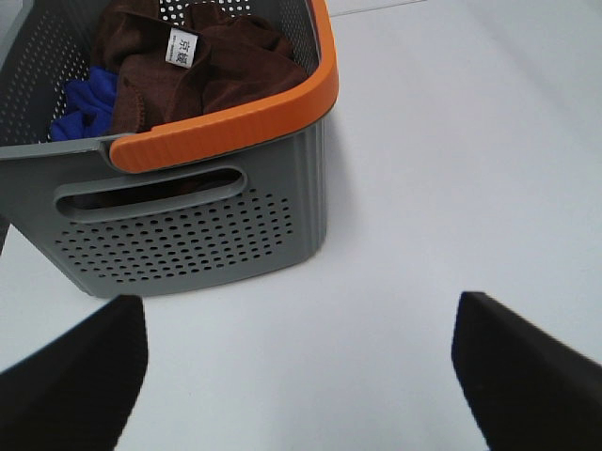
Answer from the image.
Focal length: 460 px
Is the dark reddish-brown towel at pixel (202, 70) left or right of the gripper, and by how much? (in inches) About 3.4 in left.
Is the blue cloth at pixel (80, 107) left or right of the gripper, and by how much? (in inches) About 8.3 in left.
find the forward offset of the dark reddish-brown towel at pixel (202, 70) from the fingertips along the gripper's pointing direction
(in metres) About 0.359 m, forward only.
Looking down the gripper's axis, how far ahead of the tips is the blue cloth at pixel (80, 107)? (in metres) Around 0.368 m forward.
